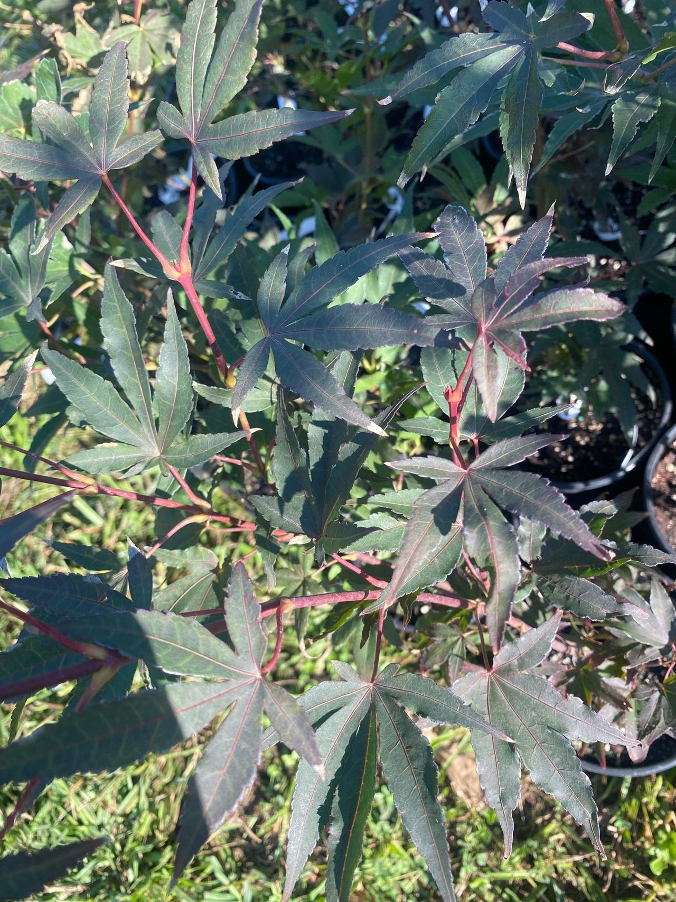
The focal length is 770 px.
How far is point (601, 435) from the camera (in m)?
0.56
